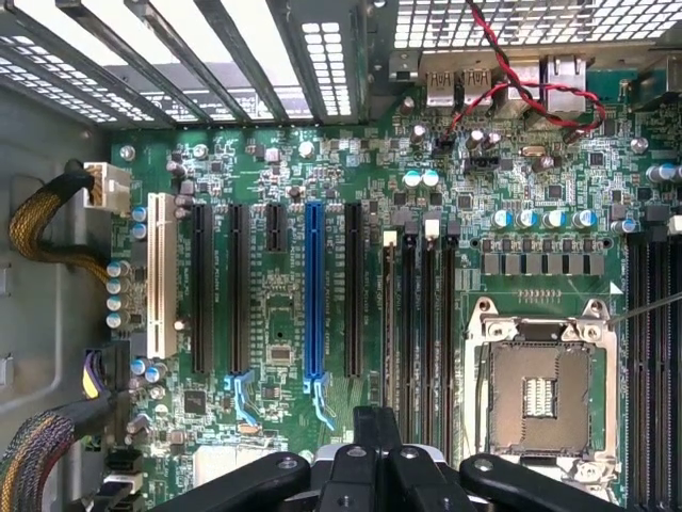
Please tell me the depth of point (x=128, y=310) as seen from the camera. Along the camera's viewing axis, point (x=128, y=310) is 23.0 cm out.
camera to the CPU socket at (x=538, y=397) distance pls Measured from the camera, the CPU socket at (x=538, y=397) is 21.6 cm away.
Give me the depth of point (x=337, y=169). Seen from the camera, point (x=337, y=169) lies at a depth of 22.5 cm.
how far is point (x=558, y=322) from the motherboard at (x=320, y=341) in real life The distance of the motherboard at (x=320, y=341) from point (x=558, y=322) is about 12.3 cm.
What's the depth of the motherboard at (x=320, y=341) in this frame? Looking through the camera, the motherboard at (x=320, y=341) is about 21.6 cm away.
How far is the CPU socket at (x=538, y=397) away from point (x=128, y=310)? As the crow flies, the CPU socket at (x=538, y=397) to point (x=128, y=310) is 22.4 cm.
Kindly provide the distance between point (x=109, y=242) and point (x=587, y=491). Taking depth into account, point (x=109, y=242) and point (x=587, y=491) are 28.4 cm apart.
